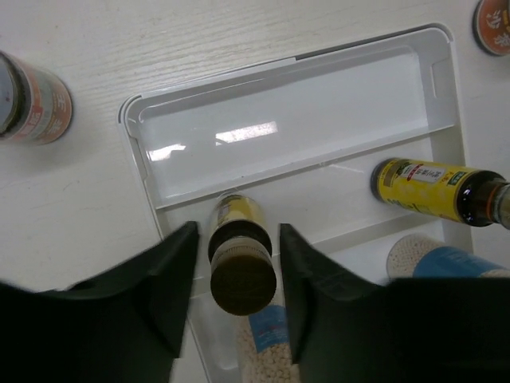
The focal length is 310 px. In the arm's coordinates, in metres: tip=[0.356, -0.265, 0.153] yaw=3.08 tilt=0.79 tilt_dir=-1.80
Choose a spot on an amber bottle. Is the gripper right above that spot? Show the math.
Amber bottle: pixel (241, 267)
Spot straight below the gripper: (237, 229)
Gap right in the picture ≈ -0.001 m
Gap up in the picture ≈ -0.011 m
Picture right, in the arm's axes = (cos(yaw), sin(yaw)) = (cos(3.08), sin(3.08)) = (-0.998, 0.062)
Picture up, in the arm's axes = (-sin(yaw), cos(yaw)) = (-0.062, -0.998)
Move = gap right * picture right + gap up * picture up = -0.001 * (-0.998, 0.062) + (-0.011) * (-0.062, -0.998) = (0.002, 0.011) m
Target = tip + move = (0.356, -0.265) + (0.002, 0.011) = (0.358, -0.254) m
Length of the move = sqrt(0.002^2 + 0.011^2) = 0.011 m
Lined up (within 0.02 m)? 0.011 < 0.02, so yes
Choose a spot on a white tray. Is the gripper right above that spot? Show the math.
White tray: pixel (147, 171)
Spot straight below the gripper: (237, 229)
Gap right in the picture ≈ -0.060 m
Gap up in the picture ≈ 0.023 m
Picture right, in the arm's axes = (cos(yaw), sin(yaw)) = (cos(3.08), sin(3.08)) = (-0.998, 0.062)
Picture up, in the arm's axes = (-sin(yaw), cos(yaw)) = (-0.062, -0.998)
Move = gap right * picture right + gap up * picture up = -0.060 * (-0.998, 0.062) + 0.023 * (-0.062, -0.998) = (0.058, -0.027) m
Target = tip + move = (0.356, -0.265) + (0.058, -0.027) = (0.414, -0.292) m
Length of the move = sqrt(0.058^2 + (-0.027)^2) = 0.064 m
Lined up (within 0.02 m)? 0.064 >= 0.02, so no
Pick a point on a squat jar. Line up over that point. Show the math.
Squat jar: pixel (32, 96)
Spot straight below the gripper: (237, 229)
Gap right in the picture ≈ -0.123 m
Gap up in the picture ≈ 0.074 m
Picture right, in the arm's axes = (cos(yaw), sin(yaw)) = (cos(3.08), sin(3.08)) = (-0.998, 0.062)
Picture up, in the arm's axes = (-sin(yaw), cos(yaw)) = (-0.062, -0.998)
Move = gap right * picture right + gap up * picture up = -0.123 * (-0.998, 0.062) + 0.074 * (-0.062, -0.998) = (0.118, -0.081) m
Target = tip + move = (0.356, -0.265) + (0.118, -0.081) = (0.474, -0.346) m
Length of the move = sqrt(0.118^2 + (-0.081)^2) = 0.143 m
Lined up before the move (within 0.02 m)? 0.143 >= 0.02, so no
